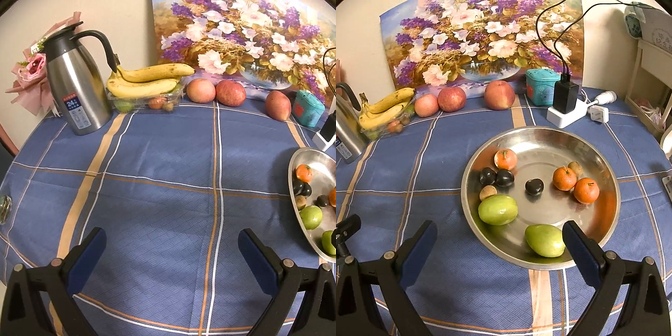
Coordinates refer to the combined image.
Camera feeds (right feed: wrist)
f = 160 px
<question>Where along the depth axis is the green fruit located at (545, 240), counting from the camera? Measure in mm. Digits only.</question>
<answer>156</answer>
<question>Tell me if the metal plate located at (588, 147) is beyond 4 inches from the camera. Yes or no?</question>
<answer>Yes.</answer>
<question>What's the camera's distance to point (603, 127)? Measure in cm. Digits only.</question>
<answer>32.4</answer>
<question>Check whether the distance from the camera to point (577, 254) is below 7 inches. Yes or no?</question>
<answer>Yes.</answer>
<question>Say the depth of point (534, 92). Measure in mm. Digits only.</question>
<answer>355</answer>
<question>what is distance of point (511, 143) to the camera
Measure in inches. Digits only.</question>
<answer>10.9</answer>
